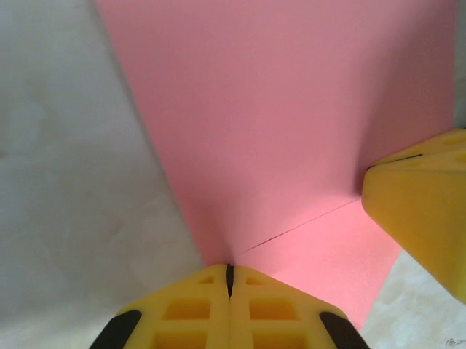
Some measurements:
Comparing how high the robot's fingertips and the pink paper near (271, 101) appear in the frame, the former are lower.
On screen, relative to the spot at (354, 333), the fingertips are higher.
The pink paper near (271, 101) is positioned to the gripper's right.
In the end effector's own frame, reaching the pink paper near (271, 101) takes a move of 0.4 inches right, 2.2 inches up and 0.5 inches forward.
